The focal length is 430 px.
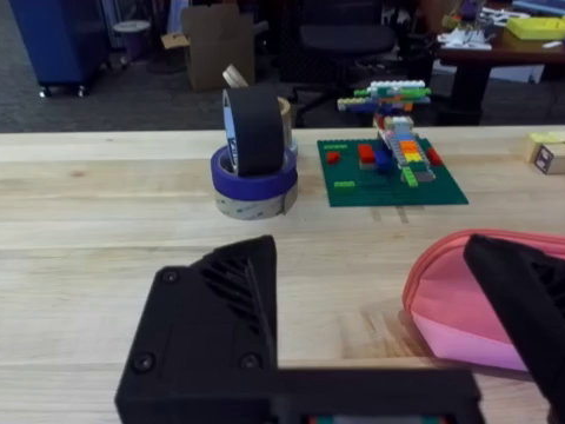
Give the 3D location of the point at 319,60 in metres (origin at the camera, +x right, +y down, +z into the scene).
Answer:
(0.265, -1.084, 3.091)

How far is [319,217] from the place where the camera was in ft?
1.583

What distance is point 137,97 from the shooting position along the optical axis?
3.055 m

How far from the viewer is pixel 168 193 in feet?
1.704

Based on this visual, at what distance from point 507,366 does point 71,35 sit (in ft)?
10.792

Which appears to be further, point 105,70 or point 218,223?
point 105,70

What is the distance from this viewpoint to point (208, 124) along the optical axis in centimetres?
268.7

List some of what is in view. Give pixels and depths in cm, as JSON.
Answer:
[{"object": "cardboard box", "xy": [210, 42], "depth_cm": 300.6}, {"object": "rolling office chair", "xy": [343, 47], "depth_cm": 225.2}, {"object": "wooden desk", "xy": [41, 236], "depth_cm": 45.6}]

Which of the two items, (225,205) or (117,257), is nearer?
(117,257)

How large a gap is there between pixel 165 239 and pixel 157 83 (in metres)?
3.135

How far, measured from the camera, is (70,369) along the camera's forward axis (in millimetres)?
327

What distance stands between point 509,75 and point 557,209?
3192 mm

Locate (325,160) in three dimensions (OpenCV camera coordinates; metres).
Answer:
(0.057, -0.068, 0.574)

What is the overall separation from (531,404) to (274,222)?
280 mm

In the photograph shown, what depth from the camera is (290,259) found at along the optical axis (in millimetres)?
427

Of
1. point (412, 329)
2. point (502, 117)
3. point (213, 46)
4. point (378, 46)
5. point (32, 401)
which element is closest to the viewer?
point (32, 401)

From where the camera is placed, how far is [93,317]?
36.7 centimetres

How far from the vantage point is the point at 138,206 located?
19.65 inches
